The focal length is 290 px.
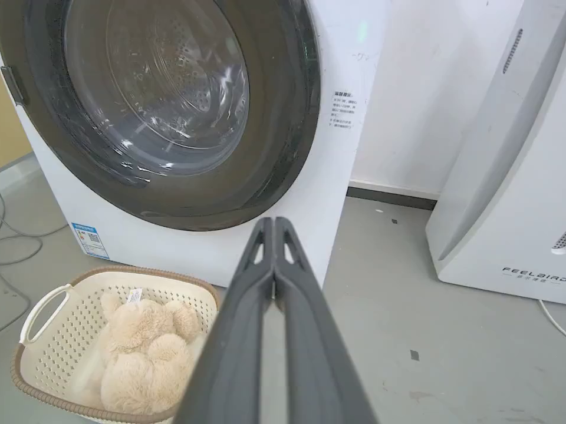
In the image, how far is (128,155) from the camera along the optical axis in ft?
1.651

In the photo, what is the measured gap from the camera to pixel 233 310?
0.239 ft

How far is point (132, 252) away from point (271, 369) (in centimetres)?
40.3

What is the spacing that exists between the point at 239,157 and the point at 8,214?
0.934 metres

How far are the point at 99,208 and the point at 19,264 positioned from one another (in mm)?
362

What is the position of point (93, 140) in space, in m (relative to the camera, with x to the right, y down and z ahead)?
(-0.327, -0.124, 0.480)

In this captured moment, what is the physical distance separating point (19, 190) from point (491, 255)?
1459 millimetres

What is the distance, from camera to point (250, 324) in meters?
0.070

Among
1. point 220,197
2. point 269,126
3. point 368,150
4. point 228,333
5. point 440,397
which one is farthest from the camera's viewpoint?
point 368,150

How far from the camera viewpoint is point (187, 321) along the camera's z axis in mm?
548

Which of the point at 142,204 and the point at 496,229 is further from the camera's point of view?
the point at 496,229

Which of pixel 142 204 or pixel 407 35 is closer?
pixel 142 204

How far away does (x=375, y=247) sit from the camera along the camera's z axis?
863 millimetres

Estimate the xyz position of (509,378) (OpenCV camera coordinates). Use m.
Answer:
(0.452, 0.334, 0.580)

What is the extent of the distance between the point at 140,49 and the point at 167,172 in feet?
0.645

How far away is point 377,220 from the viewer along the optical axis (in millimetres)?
965

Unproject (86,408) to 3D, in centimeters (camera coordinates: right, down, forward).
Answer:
(-26.2, 26.5, 36.6)

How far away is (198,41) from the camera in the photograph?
1.312 feet

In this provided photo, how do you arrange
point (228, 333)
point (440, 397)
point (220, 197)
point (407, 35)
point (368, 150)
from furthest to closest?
point (368, 150), point (407, 35), point (440, 397), point (220, 197), point (228, 333)

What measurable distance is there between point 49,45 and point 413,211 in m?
1.032

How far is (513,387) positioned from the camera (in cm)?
56.7

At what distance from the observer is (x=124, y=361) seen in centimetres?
44.6
